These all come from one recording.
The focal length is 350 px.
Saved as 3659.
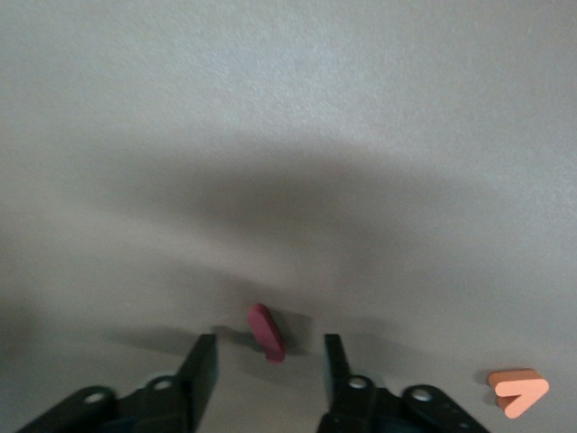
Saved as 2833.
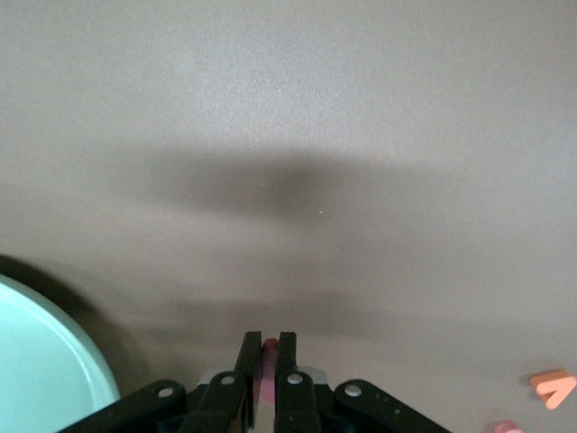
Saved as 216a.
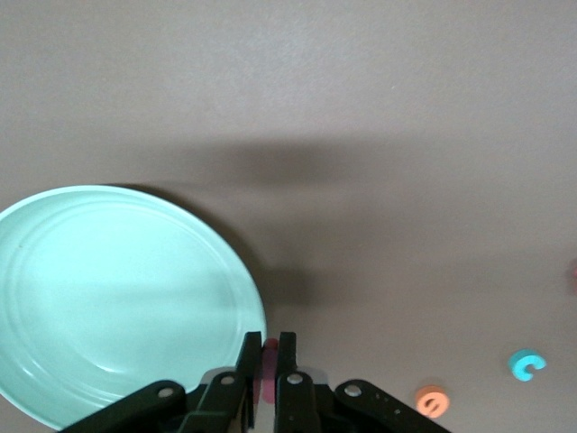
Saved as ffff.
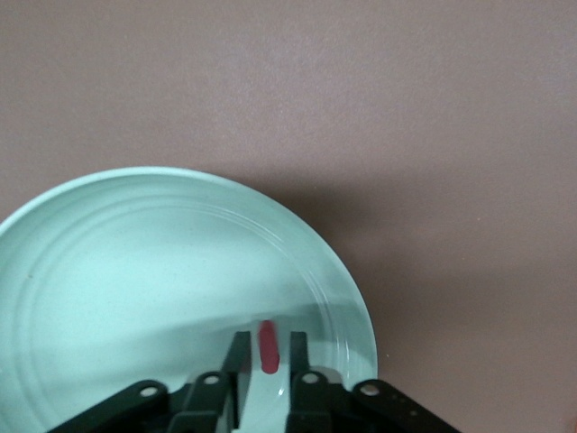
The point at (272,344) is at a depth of 17.6 cm.
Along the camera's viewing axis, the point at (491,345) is 19.4 cm out.
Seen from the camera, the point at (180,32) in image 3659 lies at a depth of 13.1 cm.
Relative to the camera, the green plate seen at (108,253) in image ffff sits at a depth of 17.0 cm.
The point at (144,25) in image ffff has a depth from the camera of 15.7 cm.
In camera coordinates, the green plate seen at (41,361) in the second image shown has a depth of 20.2 cm.
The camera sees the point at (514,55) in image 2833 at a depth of 17.8 cm.
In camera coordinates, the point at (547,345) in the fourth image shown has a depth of 19.5 cm.
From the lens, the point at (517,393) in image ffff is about 20.0 cm away.
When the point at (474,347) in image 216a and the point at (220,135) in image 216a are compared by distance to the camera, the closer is the point at (220,135) in image 216a.
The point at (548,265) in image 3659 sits 15.7 cm from the camera.
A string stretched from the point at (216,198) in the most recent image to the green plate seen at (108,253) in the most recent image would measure 6.3 cm.
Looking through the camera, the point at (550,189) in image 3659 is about 14.8 cm away.
